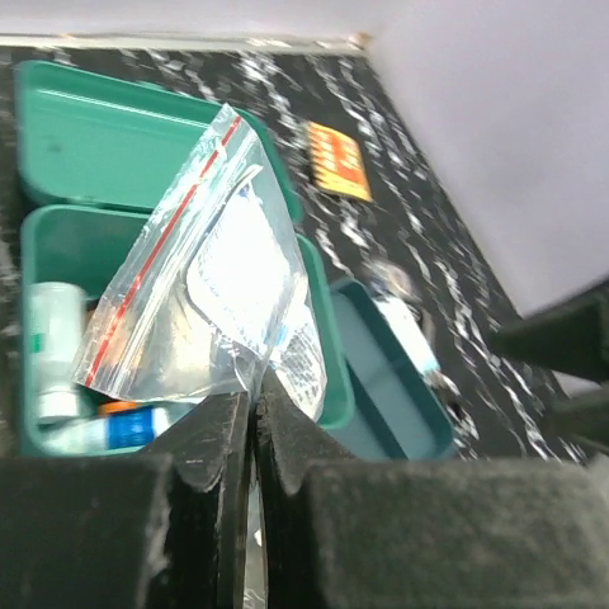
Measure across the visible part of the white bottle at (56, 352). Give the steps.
Actual span ≈ 10.1 cm
Opposite edges: (55, 423), (58, 283)
Apparent span = sqrt((58 - 55)^2 + (423 - 283)^2) = 140 px
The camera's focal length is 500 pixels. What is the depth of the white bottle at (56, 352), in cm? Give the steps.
Depth = focal length * actual span / apparent span = 500 * 10.1 / 140 = 36.1 cm
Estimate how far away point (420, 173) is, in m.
0.752
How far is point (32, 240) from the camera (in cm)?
29.8
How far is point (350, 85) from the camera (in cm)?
75.3
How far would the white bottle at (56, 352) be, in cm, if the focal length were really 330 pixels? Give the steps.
Depth = focal length * actual span / apparent span = 330 * 10.1 / 140 = 23.8 cm
